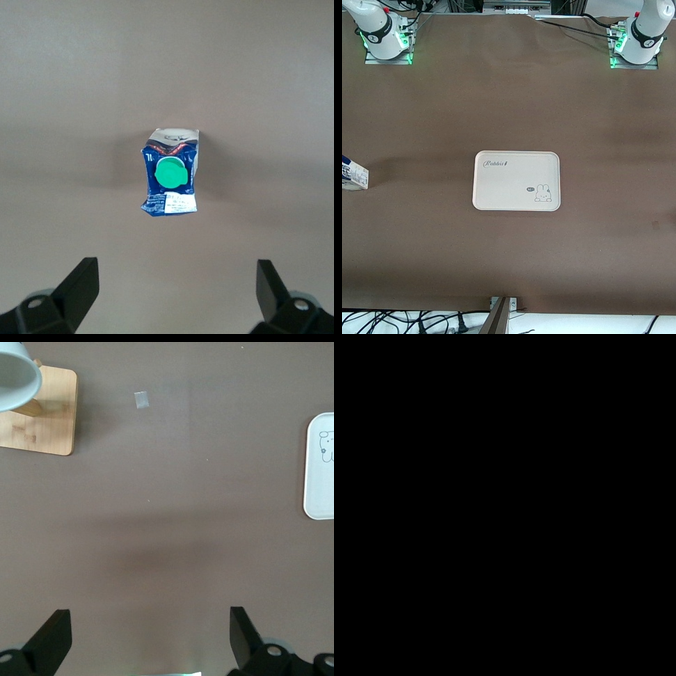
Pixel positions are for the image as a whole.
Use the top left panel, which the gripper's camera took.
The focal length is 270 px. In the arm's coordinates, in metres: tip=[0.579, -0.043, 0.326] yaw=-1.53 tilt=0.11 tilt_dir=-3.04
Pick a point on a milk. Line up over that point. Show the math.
Milk: at (169, 179)
Going straight down, the gripper lands at: (186, 187)
Offset right in the picture ~ -0.018 m
Offset up in the picture ~ 0.013 m
Picture right, in the arm's axes = (cos(yaw), sin(yaw)) = (cos(-1.53), sin(-1.53)) = (0.041, -0.999)
Picture up, in the arm's axes = (-sin(yaw), cos(yaw)) = (0.999, 0.041)
Move = offset right * picture right + offset up * picture up = -0.018 * (0.041, -0.999) + 0.013 * (0.999, 0.041) = (0.012, 0.019) m
Target = tip + move = (0.579, -0.043) + (0.012, 0.019) = (0.591, -0.024) m
Distance to move = sqrt(0.012**2 + 0.019**2) = 0.022 m
Lined up already (within 0.02 m)? 0.022 >= 0.02, so no
